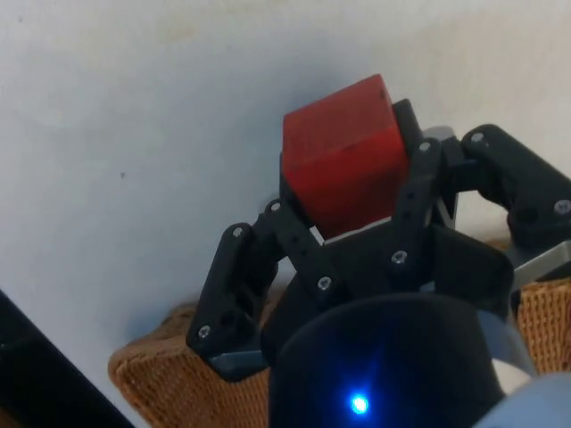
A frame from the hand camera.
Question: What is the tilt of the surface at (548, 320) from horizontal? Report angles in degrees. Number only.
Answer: 7

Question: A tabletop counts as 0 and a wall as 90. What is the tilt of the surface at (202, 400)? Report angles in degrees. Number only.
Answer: 64

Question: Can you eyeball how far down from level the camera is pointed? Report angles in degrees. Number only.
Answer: 49

